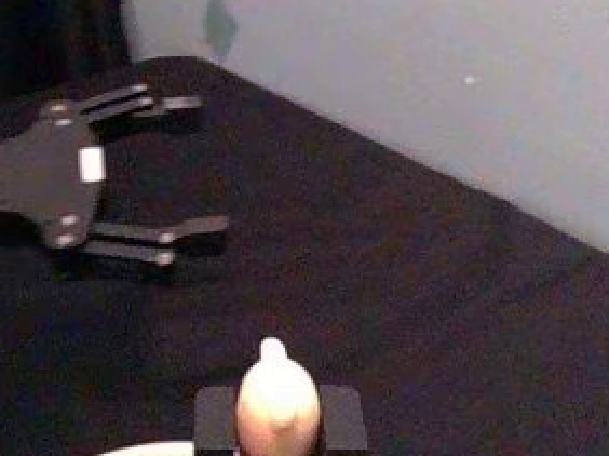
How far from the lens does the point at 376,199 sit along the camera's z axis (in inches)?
23.30

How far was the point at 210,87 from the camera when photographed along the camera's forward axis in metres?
0.803

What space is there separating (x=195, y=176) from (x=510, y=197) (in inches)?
9.21

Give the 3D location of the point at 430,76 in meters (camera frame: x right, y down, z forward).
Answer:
(0.088, -0.107, 0.599)

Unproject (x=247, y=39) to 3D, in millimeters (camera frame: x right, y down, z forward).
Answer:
(-54, -178, 793)

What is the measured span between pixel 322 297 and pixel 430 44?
0.662 feet

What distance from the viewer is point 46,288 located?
0.532 metres

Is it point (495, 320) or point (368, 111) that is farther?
point (368, 111)

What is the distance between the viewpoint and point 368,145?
0.665 metres

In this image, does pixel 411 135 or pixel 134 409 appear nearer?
pixel 134 409

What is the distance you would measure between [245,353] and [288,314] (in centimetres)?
3.9

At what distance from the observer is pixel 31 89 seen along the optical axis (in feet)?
3.301

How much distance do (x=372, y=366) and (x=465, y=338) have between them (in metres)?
0.053

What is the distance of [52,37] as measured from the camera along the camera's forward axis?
0.974 metres

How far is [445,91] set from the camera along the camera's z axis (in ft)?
1.944

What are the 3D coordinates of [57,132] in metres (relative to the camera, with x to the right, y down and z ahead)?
(-0.114, -0.044, 0.383)

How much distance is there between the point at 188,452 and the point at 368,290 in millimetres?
215

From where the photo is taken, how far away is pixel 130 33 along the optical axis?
40.06 inches

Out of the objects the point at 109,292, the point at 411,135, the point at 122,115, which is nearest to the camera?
the point at 122,115

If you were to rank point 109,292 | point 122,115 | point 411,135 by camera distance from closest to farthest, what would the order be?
1. point 122,115
2. point 109,292
3. point 411,135

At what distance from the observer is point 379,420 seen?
16.39 inches

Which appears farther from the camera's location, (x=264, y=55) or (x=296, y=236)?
(x=264, y=55)

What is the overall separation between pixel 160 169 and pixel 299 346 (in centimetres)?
25.3
